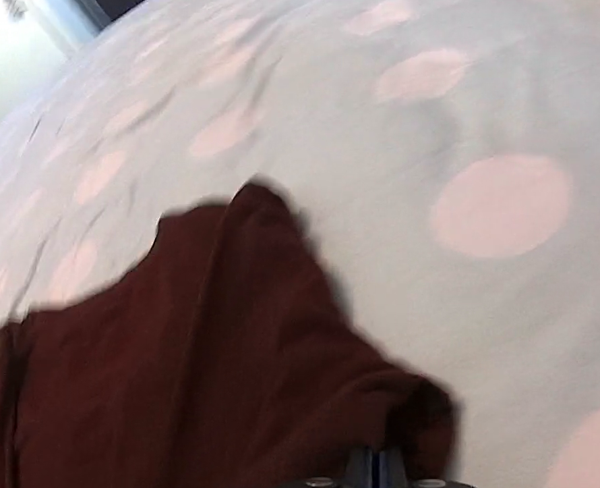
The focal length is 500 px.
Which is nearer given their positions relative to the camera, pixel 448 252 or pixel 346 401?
pixel 346 401

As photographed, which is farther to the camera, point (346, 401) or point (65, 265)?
point (65, 265)

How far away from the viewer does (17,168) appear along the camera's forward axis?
815 millimetres

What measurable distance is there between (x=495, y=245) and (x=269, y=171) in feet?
0.576

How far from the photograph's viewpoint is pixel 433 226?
9.51 inches

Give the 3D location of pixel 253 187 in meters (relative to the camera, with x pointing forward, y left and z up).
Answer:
(0.295, 0.028, 0.033)

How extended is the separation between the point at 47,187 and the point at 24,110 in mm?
877

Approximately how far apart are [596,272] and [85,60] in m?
1.327

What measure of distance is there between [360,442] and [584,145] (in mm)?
191

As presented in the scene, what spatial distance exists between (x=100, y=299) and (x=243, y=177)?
13.4 cm

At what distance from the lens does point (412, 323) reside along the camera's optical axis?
21.1 cm

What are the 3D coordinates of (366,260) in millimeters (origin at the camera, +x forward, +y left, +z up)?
(249, -33, -8)

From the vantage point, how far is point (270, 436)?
19.6 centimetres

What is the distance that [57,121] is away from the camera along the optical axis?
0.858m

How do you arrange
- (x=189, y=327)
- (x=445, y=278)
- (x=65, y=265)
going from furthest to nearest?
(x=65, y=265) → (x=189, y=327) → (x=445, y=278)

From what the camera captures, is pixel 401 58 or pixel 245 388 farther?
pixel 401 58

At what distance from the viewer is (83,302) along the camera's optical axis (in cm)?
35.6

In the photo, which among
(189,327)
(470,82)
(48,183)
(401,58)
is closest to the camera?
(189,327)

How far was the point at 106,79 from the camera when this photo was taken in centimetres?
84.7

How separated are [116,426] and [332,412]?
0.503 ft

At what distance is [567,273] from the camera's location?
18.9 centimetres

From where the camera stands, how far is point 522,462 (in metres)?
0.151

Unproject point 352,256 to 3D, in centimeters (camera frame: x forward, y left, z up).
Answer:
(25.5, -2.7, -0.6)
